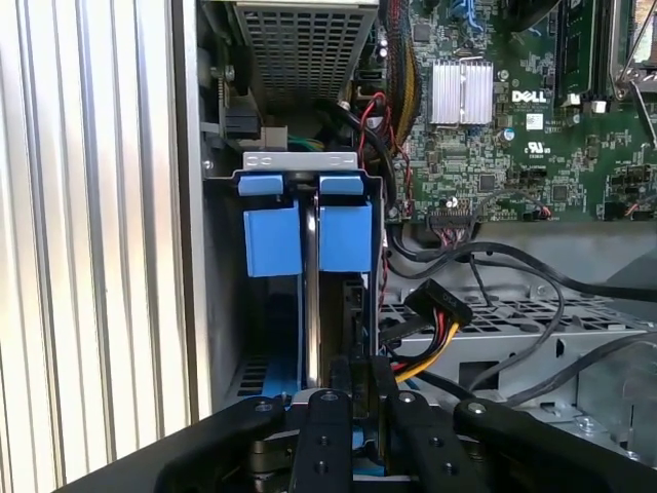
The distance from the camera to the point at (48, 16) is 29 centimeters.
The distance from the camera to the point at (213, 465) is 9 centimeters.
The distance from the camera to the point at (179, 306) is 32 centimeters.
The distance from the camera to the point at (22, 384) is 31 centimeters.
